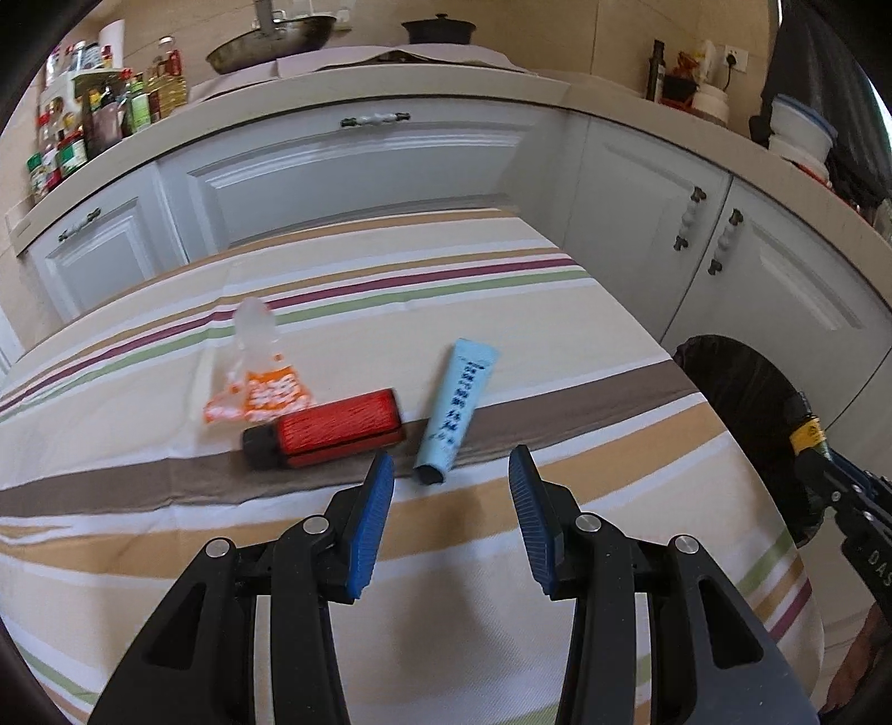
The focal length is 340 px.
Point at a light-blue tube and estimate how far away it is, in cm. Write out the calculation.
Pixel: (456, 407)
Edge pixels: (431, 404), (470, 420)
Apparent size = √((470 − 431)² + (420 − 404)²) = 42 px
Physical size ≈ 1.9 cm
Depth = focal length × physical size / apparent size = 340 × 1.9 / 42 = 15.4 cm
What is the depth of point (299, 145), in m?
0.44
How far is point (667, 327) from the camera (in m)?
0.54
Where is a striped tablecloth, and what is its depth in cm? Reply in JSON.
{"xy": [501, 586], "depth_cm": 10.9}
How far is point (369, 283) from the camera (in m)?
0.23
